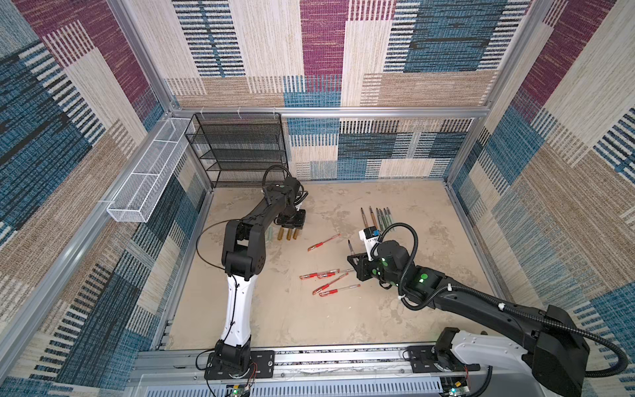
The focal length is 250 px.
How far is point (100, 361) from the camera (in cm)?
64.6
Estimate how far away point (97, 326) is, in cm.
63.9
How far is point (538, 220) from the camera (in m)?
0.76
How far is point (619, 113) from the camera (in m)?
0.55
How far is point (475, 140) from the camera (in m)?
1.05
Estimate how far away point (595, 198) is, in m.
0.60
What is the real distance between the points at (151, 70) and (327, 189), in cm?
78.6
